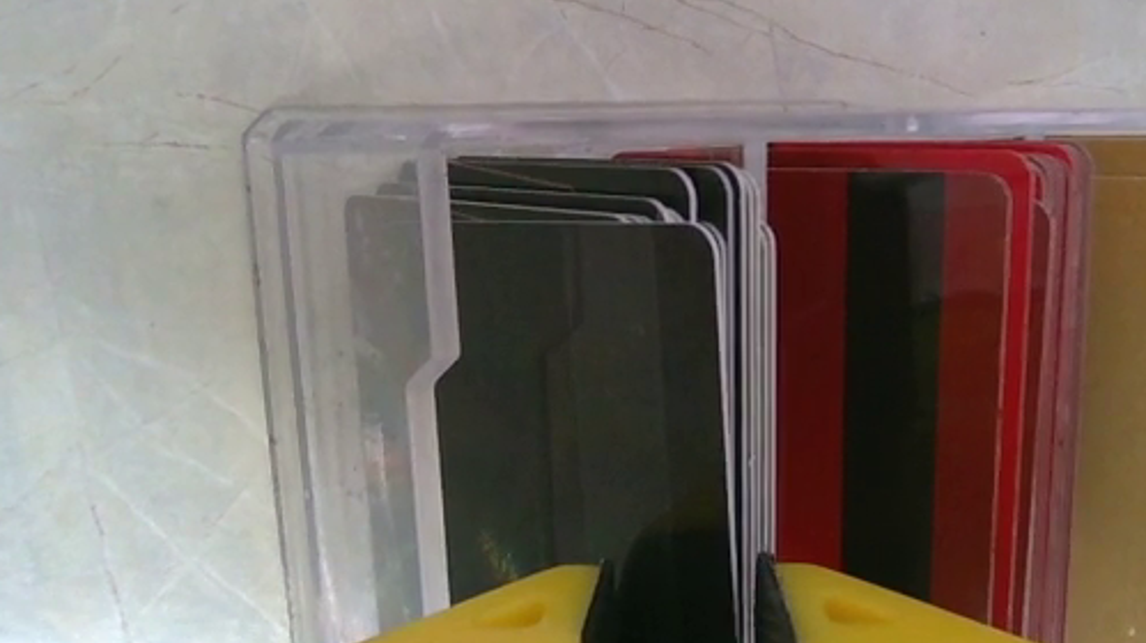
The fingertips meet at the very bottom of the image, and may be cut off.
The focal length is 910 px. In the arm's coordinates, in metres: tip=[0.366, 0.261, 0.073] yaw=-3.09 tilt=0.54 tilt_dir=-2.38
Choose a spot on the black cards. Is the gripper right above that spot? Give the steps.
Black cards: at (566, 384)
Spot straight below the gripper: (680, 606)
Gap right in the picture ≈ -0.008 m
Gap up in the picture ≈ 0.022 m
Picture right, in the arm's axes = (cos(yaw), sin(yaw)) = (cos(-3.09), sin(-3.09)) = (-0.999, -0.052)
Picture up, in the arm's axes = (-sin(yaw), cos(yaw)) = (0.052, -0.999)
Move = gap right * picture right + gap up * picture up = -0.008 * (-0.999, -0.052) + 0.022 * (0.052, -0.999) = (0.009, -0.022) m
New position = tip + move = (0.366, 0.261) + (0.009, -0.022) = (0.375, 0.239) m
Distance to move = sqrt(0.009^2 + (-0.022)^2) = 0.024 m
Lined up (within 0.02 m)? 0.024 >= 0.02, so no
